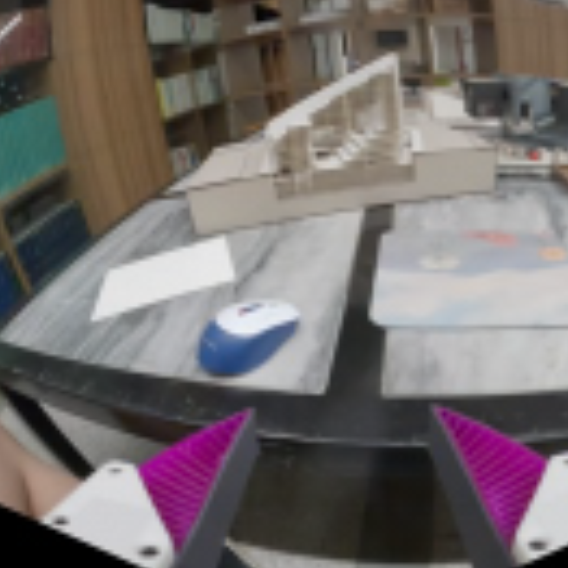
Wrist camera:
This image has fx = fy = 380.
What's the as-the-crow-flies distance from the spot at pixel (331, 197) to the spot at pixel (32, 253) in inches? Reply in plain English.
In the real scene, the spot at pixel (331, 197) and the spot at pixel (32, 253) are separated by 48.9 inches, point to point.
Say which is nearer to the lens: the spot at pixel (544, 192) or the spot at pixel (110, 153). Reply in plain English.
Out of the spot at pixel (544, 192) and the spot at pixel (110, 153), closest to the camera is the spot at pixel (544, 192).
Looking at this photo, what's the depth of the spot at pixel (513, 201) in inches? Reply in plain English.
The range from the camera to the spot at pixel (513, 201) is 22.1 inches.
What's the distance between the spot at pixel (301, 366) and the spot at pixel (218, 75) in inches? Reply in plain English.
In the real scene, the spot at pixel (301, 366) and the spot at pixel (218, 75) are separated by 121.4 inches, point to point.
